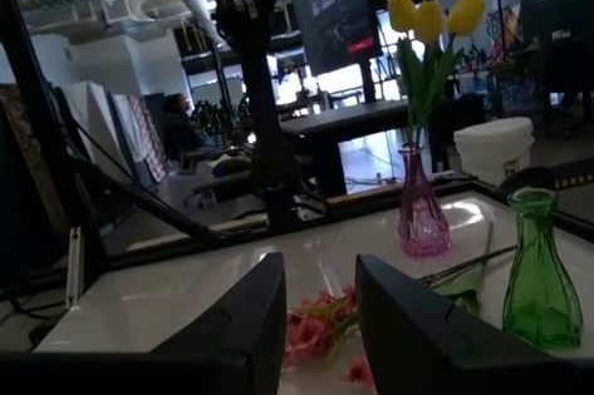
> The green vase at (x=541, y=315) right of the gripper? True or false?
True
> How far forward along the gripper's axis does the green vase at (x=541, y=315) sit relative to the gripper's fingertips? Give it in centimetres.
19.0
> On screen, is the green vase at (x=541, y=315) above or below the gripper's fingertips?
Below
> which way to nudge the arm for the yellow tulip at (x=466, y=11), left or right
right
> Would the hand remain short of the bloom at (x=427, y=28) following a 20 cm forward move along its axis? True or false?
True
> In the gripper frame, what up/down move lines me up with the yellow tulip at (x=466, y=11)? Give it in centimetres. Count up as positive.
+9.3
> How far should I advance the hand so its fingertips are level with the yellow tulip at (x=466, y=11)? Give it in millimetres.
391
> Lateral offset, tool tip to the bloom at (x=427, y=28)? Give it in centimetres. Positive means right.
+15.4
